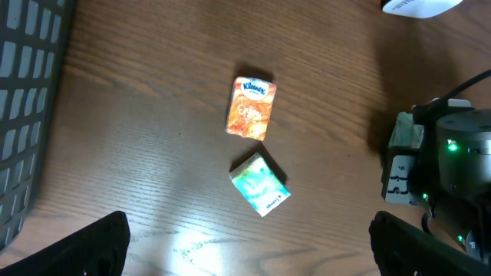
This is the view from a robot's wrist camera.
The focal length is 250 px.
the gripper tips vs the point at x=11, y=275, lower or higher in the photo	higher
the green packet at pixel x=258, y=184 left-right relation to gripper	right
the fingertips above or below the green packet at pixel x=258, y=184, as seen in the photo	below
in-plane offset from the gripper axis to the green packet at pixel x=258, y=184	right by 1.4 cm / down by 12.9 cm
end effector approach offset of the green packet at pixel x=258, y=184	20.1 cm
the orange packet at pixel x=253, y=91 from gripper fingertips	23.4 cm
